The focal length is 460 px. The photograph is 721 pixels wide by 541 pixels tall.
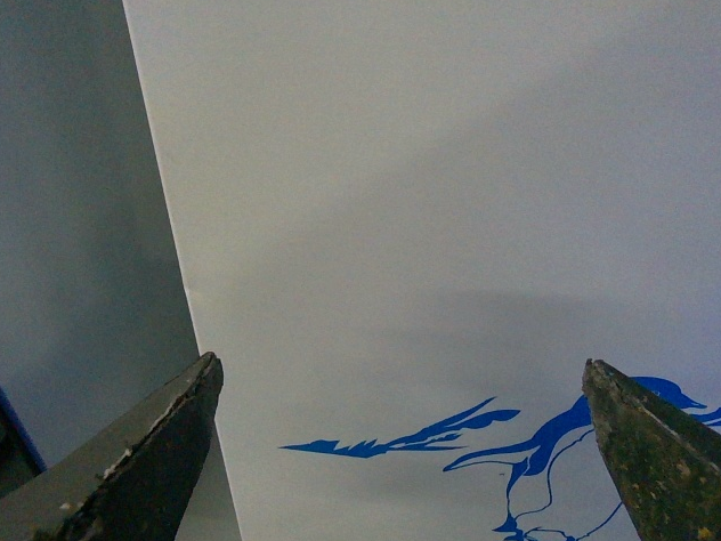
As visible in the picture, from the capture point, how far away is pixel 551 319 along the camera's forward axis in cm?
17.3

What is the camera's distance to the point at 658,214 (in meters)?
0.152

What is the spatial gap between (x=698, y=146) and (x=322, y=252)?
0.417 ft

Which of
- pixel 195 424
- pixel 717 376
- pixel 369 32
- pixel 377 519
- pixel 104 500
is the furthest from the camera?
pixel 377 519

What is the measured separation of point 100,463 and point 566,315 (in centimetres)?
15.8

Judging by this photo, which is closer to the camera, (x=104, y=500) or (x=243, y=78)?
(x=104, y=500)

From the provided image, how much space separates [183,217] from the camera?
169 millimetres

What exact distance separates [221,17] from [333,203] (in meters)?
0.066

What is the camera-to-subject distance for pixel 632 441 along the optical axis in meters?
0.084

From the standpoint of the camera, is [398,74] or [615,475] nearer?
[615,475]

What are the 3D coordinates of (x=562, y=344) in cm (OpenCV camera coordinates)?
(7.9, 2.9, 17.7)

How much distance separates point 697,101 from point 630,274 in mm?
59

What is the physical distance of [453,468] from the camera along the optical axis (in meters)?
0.216

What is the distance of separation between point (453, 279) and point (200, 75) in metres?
0.110

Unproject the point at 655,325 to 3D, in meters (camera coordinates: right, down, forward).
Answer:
(0.112, 0.021, 0.171)

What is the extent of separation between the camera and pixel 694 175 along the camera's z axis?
0.145 m

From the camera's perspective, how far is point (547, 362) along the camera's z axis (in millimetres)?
182

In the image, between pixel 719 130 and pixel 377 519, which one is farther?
pixel 377 519

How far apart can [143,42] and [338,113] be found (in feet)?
0.209

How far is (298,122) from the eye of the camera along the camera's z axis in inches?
5.81

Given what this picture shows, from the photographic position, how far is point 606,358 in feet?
0.584

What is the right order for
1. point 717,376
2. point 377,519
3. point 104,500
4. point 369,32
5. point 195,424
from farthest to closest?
point 377,519
point 717,376
point 369,32
point 195,424
point 104,500

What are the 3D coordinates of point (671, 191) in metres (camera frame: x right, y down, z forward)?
(0.102, -0.026, 0.148)
